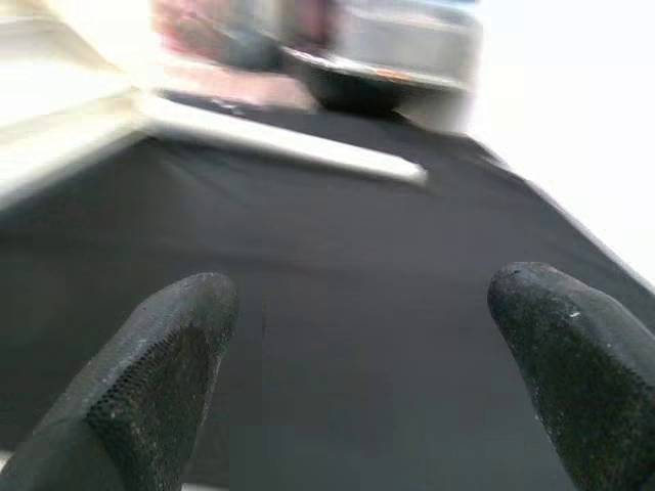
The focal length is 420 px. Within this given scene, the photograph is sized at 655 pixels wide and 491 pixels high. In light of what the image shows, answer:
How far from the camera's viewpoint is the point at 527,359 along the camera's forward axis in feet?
0.283

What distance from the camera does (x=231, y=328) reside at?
0.333ft

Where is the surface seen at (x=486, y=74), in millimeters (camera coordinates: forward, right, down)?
(823, 304, -339)

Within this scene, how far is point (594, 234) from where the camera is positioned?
54.6cm

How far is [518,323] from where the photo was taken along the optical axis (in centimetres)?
8.9

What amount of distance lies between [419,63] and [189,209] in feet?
2.087

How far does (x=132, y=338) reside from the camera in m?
0.069

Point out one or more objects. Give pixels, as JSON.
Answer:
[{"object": "dark bowl", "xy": [358, 87]}]

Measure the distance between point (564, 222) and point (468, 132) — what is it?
0.342 m

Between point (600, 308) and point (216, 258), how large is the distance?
0.354 m

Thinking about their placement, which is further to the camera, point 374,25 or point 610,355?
point 374,25

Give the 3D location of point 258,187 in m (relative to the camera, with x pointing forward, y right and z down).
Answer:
(0.541, -0.095, -0.075)

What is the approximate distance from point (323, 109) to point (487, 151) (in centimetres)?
35.1

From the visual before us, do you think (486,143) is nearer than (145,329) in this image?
No

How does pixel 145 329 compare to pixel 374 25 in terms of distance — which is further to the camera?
pixel 374 25

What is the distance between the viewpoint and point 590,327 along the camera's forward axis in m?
0.069

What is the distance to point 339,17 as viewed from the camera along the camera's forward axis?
34.55 inches

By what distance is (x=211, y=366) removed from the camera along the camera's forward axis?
8.6 centimetres
